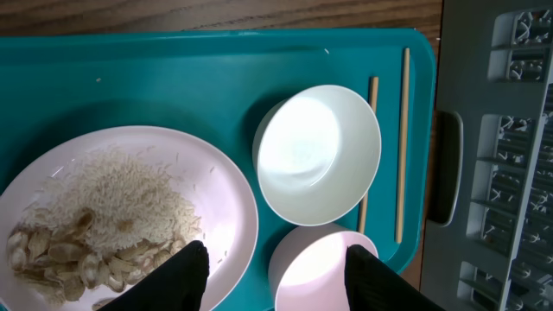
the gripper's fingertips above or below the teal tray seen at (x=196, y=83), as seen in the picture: below
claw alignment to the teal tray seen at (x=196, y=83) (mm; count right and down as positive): (-64, -26)
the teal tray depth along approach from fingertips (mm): 154
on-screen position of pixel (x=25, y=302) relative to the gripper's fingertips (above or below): below
